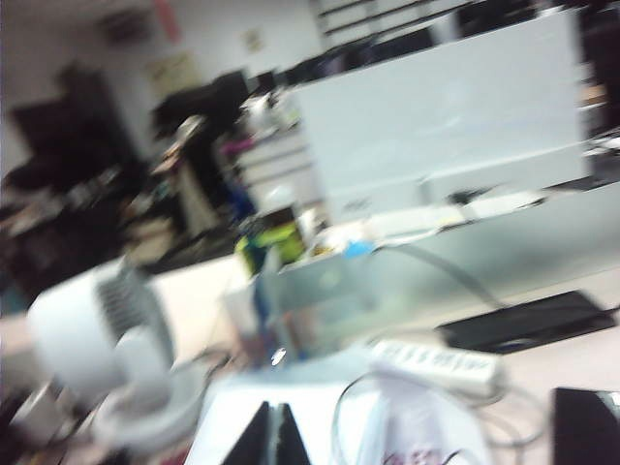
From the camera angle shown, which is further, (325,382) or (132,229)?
(132,229)

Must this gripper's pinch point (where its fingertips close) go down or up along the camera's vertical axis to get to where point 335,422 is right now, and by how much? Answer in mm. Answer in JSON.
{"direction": "down", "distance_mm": 198}

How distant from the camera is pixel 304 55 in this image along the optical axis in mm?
5484

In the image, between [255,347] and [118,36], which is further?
[118,36]

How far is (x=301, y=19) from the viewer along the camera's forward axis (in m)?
5.337

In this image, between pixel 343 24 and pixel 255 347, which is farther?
pixel 343 24

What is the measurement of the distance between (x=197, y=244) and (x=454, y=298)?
3.298 meters

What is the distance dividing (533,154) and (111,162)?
4760mm

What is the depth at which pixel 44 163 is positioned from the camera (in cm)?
418.9

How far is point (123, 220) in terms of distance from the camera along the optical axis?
4815 mm

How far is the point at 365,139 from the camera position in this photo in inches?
36.47

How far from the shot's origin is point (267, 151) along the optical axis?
413.7 centimetres

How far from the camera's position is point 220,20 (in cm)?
538.8

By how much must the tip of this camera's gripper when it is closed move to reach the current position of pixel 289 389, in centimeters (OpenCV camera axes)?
(-3.2, 18.6, 53.6)

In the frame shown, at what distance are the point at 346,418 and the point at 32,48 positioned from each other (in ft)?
18.444

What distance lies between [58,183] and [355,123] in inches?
167.10

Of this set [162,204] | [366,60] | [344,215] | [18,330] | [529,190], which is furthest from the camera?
[162,204]

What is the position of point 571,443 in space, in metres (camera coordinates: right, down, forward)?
(0.295, 0.245, 0.514)

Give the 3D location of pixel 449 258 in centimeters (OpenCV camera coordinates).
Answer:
(23.6, 4.4, 79.4)

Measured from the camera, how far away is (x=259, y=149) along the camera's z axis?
13.558 feet

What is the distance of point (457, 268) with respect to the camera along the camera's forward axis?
0.806m

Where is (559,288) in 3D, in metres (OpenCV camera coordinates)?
(0.441, 0.100, 0.808)

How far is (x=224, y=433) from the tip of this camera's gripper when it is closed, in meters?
0.559

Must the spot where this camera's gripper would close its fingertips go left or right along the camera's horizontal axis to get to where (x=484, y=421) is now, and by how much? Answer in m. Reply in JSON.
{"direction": "right", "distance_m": 0.231}

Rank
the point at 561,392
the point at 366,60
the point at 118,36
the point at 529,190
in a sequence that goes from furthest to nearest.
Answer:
the point at 118,36
the point at 366,60
the point at 529,190
the point at 561,392

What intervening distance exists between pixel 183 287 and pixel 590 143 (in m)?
1.207

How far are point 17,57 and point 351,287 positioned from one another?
5335 millimetres
